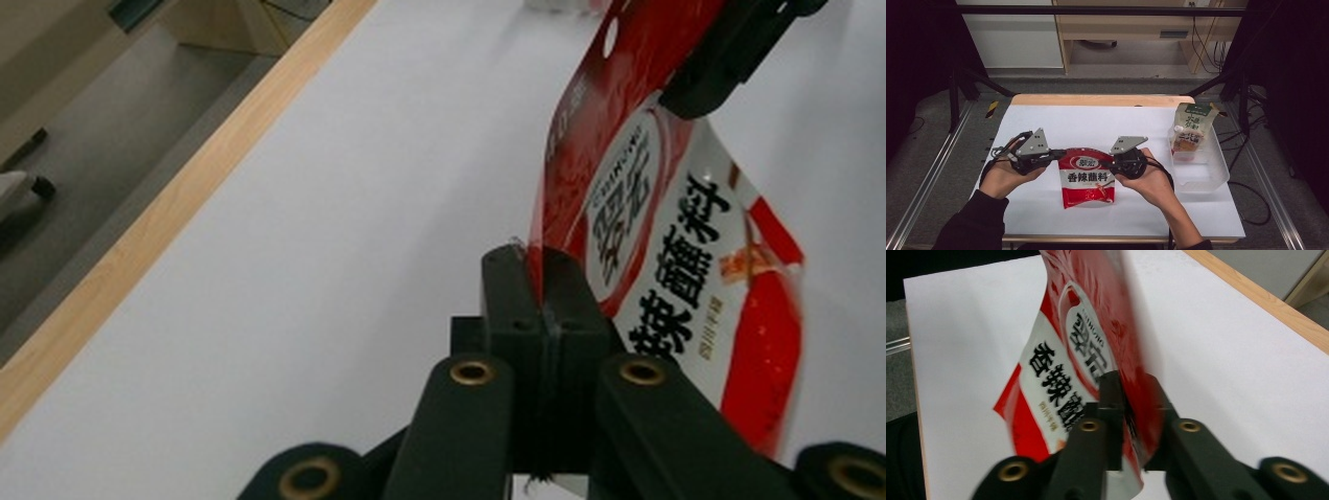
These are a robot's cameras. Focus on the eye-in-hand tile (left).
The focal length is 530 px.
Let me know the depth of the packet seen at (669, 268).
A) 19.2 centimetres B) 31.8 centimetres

A)

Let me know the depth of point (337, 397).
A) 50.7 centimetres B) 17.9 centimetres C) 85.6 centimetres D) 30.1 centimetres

D)

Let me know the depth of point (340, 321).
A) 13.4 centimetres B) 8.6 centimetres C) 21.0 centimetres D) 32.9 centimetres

D)

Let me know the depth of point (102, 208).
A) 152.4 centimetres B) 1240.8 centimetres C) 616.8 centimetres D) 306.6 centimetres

A)

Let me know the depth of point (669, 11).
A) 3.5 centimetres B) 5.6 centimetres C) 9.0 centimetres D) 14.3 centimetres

D)

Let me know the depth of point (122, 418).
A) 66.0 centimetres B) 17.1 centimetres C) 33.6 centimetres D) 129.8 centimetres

C)

